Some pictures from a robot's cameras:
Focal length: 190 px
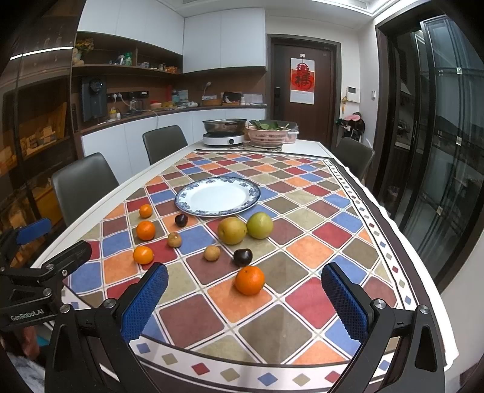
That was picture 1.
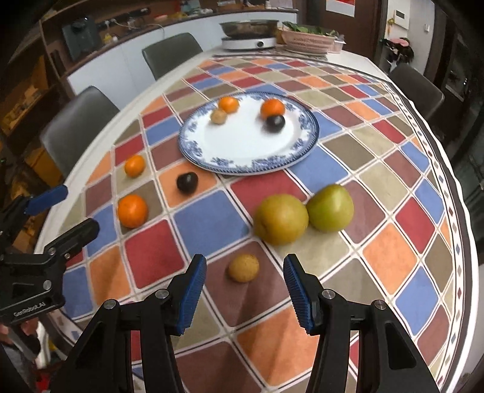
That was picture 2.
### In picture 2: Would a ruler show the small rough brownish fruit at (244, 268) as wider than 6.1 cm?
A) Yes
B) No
B)

